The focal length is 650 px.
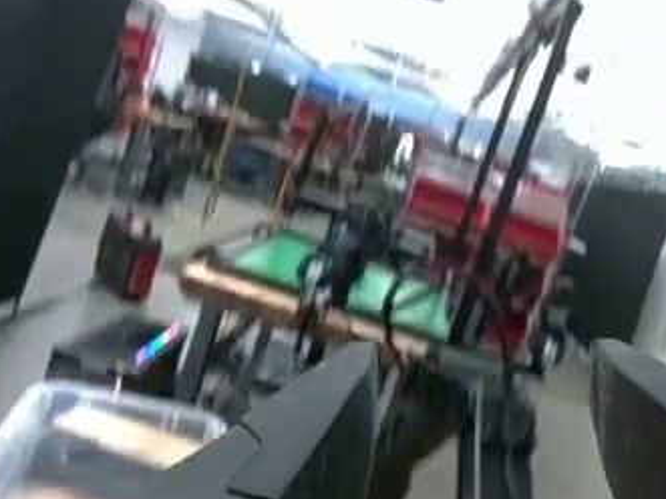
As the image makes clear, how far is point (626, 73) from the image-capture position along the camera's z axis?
15.808ft

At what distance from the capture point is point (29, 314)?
352.7 centimetres

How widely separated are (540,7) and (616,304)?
260.3 cm

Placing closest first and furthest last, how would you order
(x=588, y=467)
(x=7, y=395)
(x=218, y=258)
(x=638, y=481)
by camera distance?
(x=638, y=481) < (x=218, y=258) < (x=7, y=395) < (x=588, y=467)

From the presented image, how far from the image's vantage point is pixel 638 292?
4.91m

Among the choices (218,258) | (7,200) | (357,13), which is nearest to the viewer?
(218,258)

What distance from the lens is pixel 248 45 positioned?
564.4cm

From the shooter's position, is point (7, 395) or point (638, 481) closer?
point (638, 481)

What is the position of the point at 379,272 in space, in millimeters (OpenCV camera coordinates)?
(187, 90, 2536)

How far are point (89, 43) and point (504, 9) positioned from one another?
328.2 centimetres

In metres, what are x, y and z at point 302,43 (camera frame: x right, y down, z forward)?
(-0.229, -1.712, 5.534)

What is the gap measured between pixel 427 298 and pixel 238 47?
3.96m

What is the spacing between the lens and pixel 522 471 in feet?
1.35

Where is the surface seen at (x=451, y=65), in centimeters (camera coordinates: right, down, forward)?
(98.6, -151.8, 530.9)

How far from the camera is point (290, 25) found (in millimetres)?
5532

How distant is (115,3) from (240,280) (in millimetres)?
1973

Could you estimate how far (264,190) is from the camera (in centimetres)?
582.6

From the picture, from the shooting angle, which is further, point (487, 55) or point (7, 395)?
point (487, 55)

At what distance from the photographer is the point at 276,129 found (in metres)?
5.71

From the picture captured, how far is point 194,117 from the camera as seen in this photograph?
5844 mm

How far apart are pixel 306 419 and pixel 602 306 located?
539.7cm

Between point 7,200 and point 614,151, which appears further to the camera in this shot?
point 614,151

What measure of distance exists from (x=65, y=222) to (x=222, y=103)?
158.4cm
